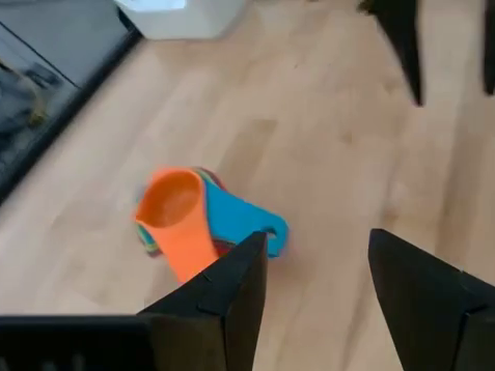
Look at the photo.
> Counting pixel columns from the left edge, does the orange cup come after the middle column?
no
> On a centred gripper, which side is a bumper pad against the orange cup least needed, left or right?
right
> Suppose a hand presses on the camera-view left side of the light blue handle and shoves it sideways; will the light blue handle go toward the gripper or away from the gripper?
toward the gripper
